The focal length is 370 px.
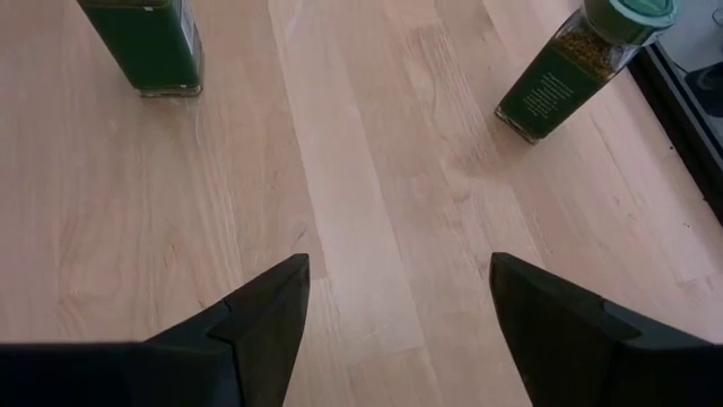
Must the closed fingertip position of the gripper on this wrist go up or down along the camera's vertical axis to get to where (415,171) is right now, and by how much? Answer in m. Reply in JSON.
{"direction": "up", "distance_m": 0.042}

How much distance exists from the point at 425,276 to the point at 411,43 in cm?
18.6

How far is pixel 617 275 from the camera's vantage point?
0.25 meters

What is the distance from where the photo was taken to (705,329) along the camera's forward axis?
0.789ft

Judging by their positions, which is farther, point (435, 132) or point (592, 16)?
point (435, 132)

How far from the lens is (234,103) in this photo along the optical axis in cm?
24.8

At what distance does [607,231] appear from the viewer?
257 millimetres

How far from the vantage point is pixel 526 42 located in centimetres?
31.5

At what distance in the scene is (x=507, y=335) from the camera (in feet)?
0.31

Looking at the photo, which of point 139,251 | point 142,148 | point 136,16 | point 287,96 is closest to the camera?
point 136,16

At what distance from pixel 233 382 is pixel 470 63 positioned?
0.30 meters

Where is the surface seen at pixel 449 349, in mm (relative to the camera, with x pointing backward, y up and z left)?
(-211, -83, -50)

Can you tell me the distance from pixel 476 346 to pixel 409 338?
4.0 centimetres

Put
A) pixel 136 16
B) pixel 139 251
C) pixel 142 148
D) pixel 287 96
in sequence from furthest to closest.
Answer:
pixel 287 96
pixel 142 148
pixel 139 251
pixel 136 16

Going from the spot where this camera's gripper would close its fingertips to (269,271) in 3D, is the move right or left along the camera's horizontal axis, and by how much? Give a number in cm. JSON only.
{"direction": "left", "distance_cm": 3.4}

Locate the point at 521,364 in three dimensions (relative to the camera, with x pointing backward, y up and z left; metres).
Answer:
(-0.089, -0.039, -0.039)

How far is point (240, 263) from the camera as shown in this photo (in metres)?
0.21

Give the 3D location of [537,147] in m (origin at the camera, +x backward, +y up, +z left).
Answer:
(-0.275, 0.044, -0.131)

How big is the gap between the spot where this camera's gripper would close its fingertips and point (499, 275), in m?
0.03

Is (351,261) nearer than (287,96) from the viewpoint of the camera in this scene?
Yes

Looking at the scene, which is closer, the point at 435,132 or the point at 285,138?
the point at 285,138

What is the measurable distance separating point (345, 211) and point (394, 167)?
48mm

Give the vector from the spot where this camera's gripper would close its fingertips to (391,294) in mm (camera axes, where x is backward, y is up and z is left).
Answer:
(-109, -34, -6)

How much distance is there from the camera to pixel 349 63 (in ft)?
0.91

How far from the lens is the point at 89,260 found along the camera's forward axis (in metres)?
0.20

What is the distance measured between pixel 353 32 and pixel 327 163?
0.12m

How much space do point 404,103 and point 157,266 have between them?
19.4 centimetres
